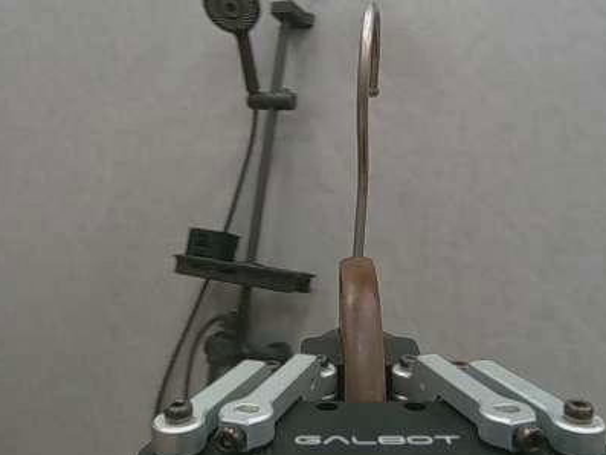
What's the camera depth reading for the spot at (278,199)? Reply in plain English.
The z-distance from the camera to the spot at (278,199) is 4.3 ft.
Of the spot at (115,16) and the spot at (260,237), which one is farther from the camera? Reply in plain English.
Checking the spot at (260,237) against the spot at (115,16), the farther from the camera turns out to be the spot at (115,16).
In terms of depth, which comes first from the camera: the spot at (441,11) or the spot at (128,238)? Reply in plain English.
When the spot at (441,11) and the spot at (128,238) are compared by distance to the camera, the closer is the spot at (441,11).
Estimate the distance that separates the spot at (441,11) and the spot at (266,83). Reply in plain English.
A straight line from the spot at (441,11) to the spot at (266,83) would be 1.4 ft long.
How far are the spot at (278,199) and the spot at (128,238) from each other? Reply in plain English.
The direct distance between the spot at (278,199) and the spot at (128,238) works out to 1.4 ft.
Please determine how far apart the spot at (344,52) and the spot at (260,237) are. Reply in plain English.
Between the spot at (344,52) and the spot at (260,237), the distance is 1.4 ft.
